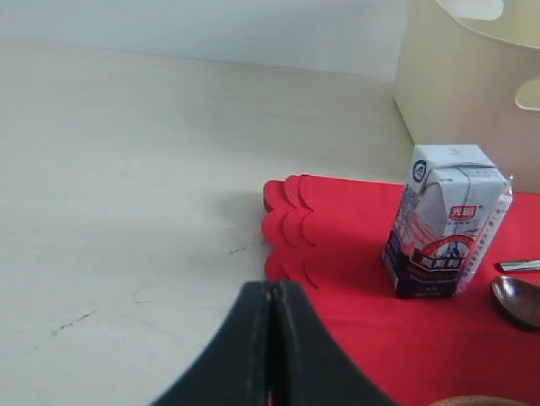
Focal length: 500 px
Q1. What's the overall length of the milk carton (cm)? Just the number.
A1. 10.6

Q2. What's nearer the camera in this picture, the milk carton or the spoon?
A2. milk carton

